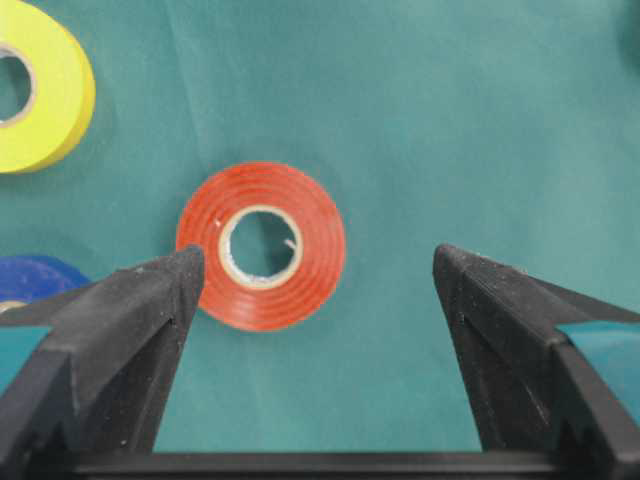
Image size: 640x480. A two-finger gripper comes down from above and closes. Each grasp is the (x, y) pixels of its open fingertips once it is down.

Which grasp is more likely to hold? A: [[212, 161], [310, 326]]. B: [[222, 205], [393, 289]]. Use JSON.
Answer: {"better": "A", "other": "finger_hits_object"}

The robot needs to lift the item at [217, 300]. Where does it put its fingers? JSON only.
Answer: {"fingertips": [[171, 203], [354, 278]]}

